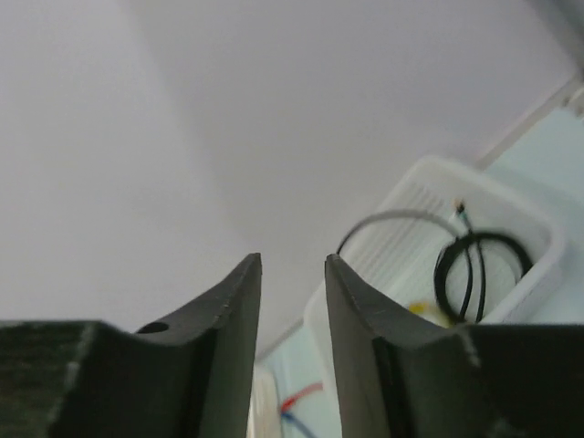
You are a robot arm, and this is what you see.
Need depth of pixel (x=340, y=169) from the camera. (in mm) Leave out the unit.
582

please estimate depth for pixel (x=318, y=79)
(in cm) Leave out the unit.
49.0

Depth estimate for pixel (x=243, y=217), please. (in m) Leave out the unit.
0.625

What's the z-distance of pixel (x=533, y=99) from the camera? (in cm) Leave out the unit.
53.5

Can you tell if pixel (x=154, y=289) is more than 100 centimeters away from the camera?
no

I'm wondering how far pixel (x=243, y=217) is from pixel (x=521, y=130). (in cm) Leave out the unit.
46.6

